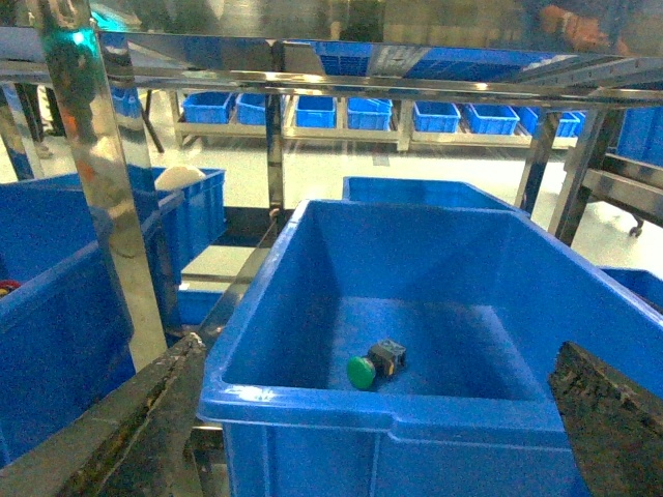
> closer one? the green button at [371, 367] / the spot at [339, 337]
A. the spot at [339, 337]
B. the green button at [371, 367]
B
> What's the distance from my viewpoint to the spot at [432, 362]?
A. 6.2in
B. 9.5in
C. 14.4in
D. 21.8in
D
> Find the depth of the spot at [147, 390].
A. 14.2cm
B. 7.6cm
B
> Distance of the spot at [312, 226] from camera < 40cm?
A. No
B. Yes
A
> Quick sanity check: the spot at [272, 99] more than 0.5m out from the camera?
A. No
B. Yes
B
